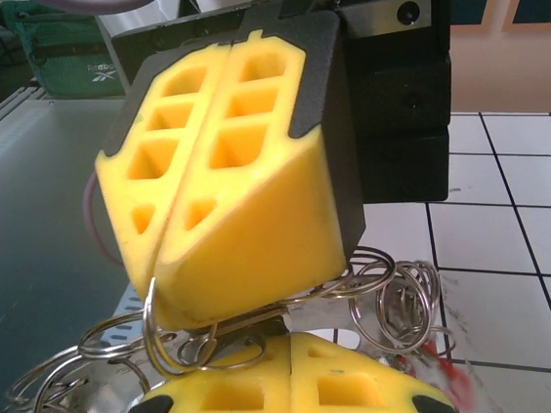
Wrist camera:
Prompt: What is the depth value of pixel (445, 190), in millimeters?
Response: That's 123 mm.

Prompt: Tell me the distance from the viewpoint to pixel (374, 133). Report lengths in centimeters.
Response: Approximately 12.1 cm.

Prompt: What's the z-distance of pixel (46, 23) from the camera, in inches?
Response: About 28.6 in.

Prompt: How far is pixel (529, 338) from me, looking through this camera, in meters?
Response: Depth: 0.335 m.

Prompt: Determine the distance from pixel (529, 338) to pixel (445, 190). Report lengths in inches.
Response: The distance is about 11.8 in.

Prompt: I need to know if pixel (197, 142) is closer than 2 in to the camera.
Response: nope

